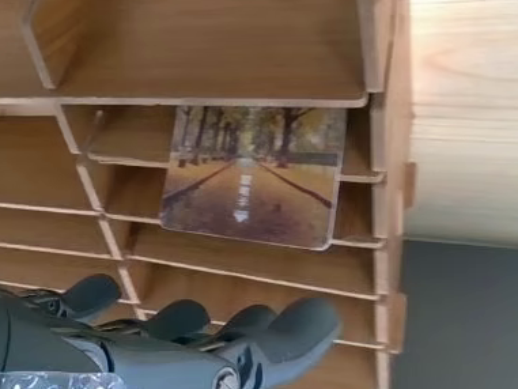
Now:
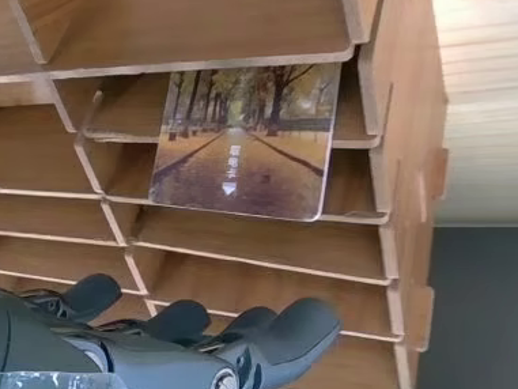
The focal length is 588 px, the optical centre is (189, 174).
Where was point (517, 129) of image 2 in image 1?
[434, 170]
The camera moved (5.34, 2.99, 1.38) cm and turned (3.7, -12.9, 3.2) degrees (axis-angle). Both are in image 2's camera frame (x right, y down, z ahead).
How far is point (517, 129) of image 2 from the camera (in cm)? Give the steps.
Match in image 1: (434, 170)
Lens distortion: small
With the camera's turn undone = (434, 170) rotated by (-3.7, 12.9, -3.2) degrees = (609, 191)
Disparity in x = 609 − 517 = 92 px
Pixels from centre = 609 − 189 = 420 px
Depth = (focal length × move right − pixels from centre × move ahead) ÷ disparity = (588 × 5.34 − 420 × 1.38) ÷ 92 = (3139.92 − 579.6) ÷ 92 = 2560.32 ÷ 92 = 27.8 cm
